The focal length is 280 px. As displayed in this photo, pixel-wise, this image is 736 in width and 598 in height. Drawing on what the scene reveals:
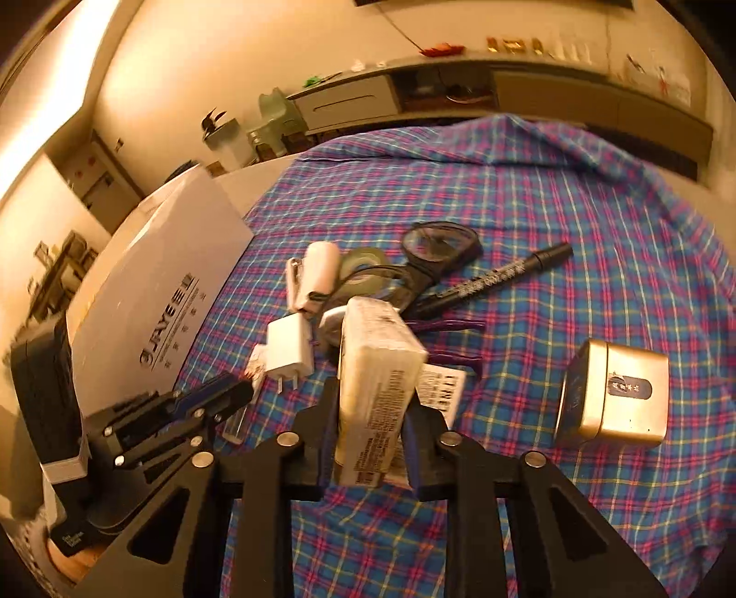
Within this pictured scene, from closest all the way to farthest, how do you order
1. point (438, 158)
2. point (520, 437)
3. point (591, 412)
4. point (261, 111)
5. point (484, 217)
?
point (591, 412), point (520, 437), point (484, 217), point (438, 158), point (261, 111)

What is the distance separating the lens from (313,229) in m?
0.282

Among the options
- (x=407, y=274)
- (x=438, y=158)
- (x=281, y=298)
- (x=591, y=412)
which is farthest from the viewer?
(x=438, y=158)

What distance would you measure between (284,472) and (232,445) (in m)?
0.146

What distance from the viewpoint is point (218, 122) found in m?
1.770

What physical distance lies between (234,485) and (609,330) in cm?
20.7

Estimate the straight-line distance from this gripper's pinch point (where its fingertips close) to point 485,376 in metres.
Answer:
0.068

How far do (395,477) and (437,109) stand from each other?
1.451 m

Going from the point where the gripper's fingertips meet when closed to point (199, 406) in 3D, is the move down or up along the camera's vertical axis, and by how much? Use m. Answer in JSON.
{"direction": "down", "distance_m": 0.022}

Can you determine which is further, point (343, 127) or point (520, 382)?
point (343, 127)

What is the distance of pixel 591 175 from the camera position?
0.194 meters

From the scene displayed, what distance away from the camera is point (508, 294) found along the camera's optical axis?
0.171m

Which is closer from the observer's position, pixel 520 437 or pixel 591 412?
pixel 591 412

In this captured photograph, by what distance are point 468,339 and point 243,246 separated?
0.275 metres

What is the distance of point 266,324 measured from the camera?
0.748 ft

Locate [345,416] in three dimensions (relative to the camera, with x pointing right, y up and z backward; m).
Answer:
(-0.008, -0.038, -0.097)

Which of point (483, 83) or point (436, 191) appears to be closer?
point (436, 191)

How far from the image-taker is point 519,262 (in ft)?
0.555

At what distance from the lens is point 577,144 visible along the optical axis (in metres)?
0.182

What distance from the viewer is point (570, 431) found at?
9.4cm

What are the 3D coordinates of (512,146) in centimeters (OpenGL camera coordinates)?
(15.0, 17.2, -22.9)

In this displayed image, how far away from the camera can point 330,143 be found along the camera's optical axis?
0.365 metres

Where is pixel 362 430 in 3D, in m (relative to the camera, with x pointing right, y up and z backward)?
(-0.002, -0.044, -0.099)

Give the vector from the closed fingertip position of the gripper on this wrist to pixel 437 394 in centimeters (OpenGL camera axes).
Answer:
(3.5, -0.6, -1.1)

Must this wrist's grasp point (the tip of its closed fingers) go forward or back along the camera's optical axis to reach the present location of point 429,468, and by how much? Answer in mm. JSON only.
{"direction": "back", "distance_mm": 59}

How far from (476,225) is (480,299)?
7.2 cm

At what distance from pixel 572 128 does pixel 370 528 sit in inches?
15.14
